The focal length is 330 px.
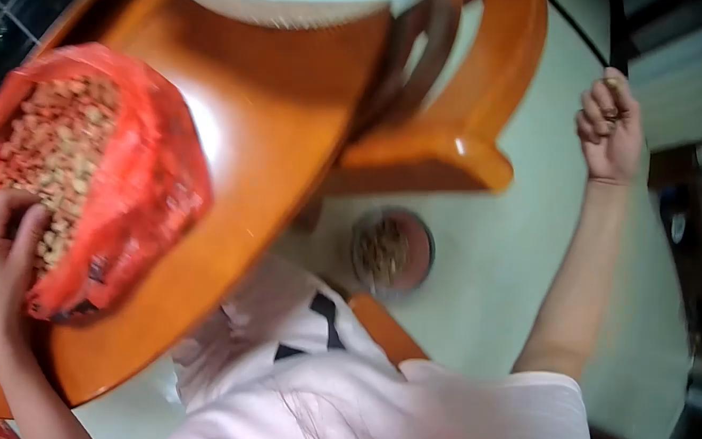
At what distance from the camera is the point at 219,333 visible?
0.505m

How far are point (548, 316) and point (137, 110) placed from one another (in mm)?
438

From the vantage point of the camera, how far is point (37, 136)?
0.624 ft

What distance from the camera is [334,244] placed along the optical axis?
4.095 ft

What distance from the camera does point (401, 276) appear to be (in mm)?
917

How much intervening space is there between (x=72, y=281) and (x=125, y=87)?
0.154 m

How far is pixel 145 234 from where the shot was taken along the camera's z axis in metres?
0.224

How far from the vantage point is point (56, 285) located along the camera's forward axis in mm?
174

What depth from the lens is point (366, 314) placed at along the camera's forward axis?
617 mm

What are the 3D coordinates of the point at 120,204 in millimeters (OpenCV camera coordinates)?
(-158, -13, 184)

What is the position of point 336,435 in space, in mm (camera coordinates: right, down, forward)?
(-5, 148, 190)

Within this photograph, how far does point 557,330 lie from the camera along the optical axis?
0.292 metres

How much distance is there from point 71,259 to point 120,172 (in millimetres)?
81

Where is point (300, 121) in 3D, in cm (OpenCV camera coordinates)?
(-4.2, -8.5, 27.2)

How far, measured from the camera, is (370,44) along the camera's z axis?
28.7cm
